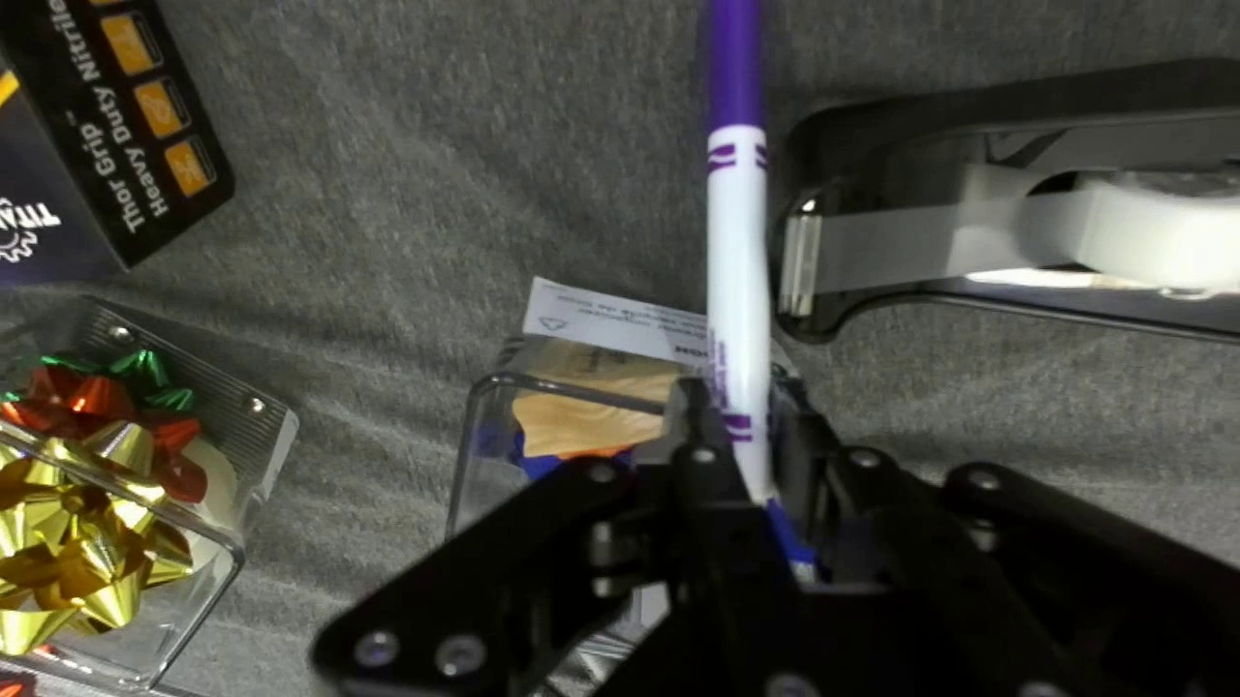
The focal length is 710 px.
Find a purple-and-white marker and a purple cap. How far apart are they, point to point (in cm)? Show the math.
Purple-and-white marker: pixel (738, 291), depth ≈ 16.3 cm
Purple cap: pixel (738, 105), depth ≈ 16.4 cm
Difference in the image plane ≈ 4.3 cm
Depth difference = 16.4 − 16.3 = 0.1 cm
Total distance = √(difference in the image plane² + depth difference²) = √(4.3² + 0.1²) = 4.3 cm
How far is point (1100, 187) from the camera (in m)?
0.166
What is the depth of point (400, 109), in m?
0.228
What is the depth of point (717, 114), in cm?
16.6
